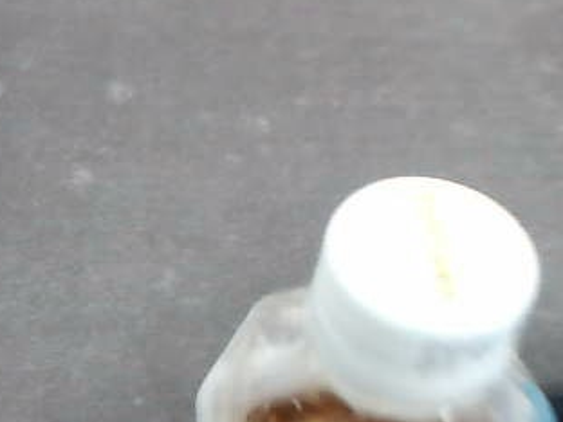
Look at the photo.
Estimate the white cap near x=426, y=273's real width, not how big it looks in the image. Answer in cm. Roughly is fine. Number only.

3

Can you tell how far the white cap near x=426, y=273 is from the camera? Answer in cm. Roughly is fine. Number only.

11

